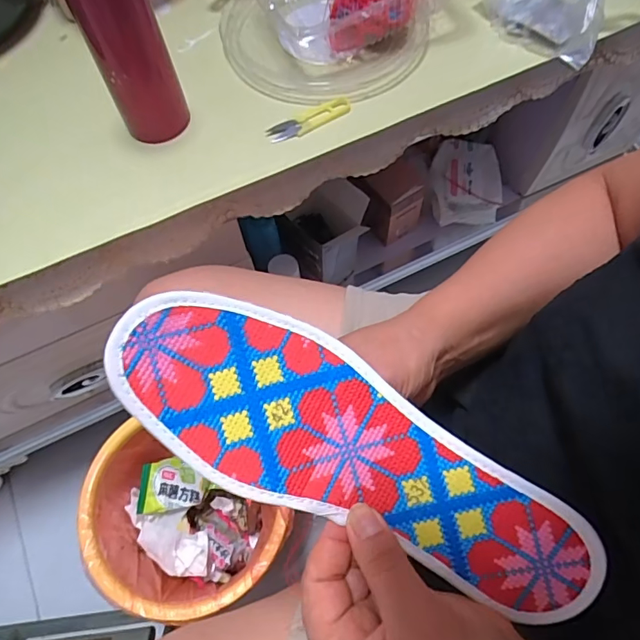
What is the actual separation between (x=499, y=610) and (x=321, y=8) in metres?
0.64

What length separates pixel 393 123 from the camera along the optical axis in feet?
1.66

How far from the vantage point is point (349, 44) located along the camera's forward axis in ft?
1.76

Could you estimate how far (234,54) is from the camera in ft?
1.75

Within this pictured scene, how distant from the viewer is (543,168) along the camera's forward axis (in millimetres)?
866

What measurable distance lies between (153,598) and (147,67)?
0.57 metres

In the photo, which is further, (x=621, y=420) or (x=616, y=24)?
(x=616, y=24)

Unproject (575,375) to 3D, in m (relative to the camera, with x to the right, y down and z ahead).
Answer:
(0.145, 0.032, 0.267)

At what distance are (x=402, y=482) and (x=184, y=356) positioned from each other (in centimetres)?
12.3

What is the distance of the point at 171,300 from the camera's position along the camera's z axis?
0.21 meters

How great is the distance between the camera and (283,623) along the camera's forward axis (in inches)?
16.58

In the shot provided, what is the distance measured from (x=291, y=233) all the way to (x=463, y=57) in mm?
321

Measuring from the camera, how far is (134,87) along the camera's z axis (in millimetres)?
450

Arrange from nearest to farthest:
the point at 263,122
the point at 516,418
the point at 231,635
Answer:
the point at 516,418, the point at 231,635, the point at 263,122

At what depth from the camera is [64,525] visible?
81.9 centimetres

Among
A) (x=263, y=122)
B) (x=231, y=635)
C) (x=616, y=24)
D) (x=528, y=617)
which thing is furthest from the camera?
(x=616, y=24)

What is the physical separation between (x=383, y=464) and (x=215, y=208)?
34.8 cm

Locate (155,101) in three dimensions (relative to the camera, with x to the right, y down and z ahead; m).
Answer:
(-0.164, -0.217, 0.472)

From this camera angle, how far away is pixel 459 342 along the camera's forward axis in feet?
1.02

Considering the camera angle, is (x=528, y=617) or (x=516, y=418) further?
(x=516, y=418)

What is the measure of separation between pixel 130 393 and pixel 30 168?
411 millimetres

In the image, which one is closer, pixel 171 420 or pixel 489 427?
pixel 171 420

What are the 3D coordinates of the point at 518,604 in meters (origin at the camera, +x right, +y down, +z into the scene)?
(0.098, 0.141, 0.227)
